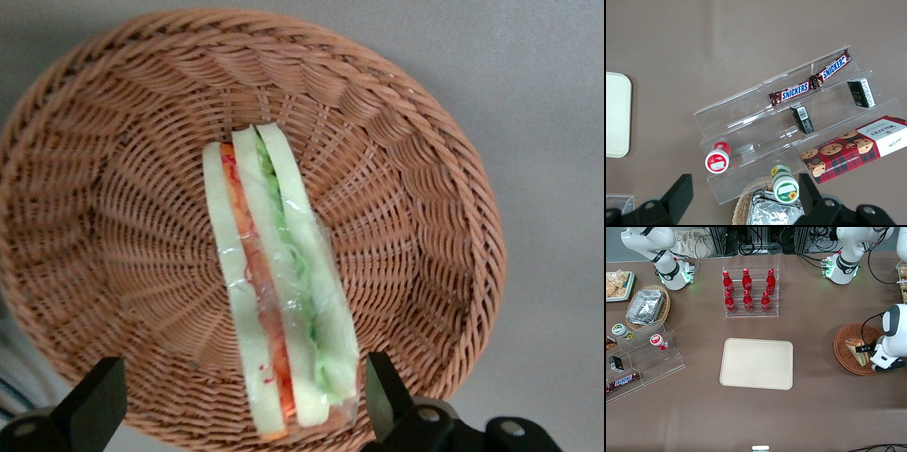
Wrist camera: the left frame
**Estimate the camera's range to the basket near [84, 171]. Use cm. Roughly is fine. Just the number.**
26

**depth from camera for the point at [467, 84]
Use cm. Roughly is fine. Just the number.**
23

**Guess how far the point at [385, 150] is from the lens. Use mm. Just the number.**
245

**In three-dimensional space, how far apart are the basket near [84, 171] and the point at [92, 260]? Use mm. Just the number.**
67

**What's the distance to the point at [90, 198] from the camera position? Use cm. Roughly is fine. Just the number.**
27

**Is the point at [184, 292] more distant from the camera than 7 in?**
yes

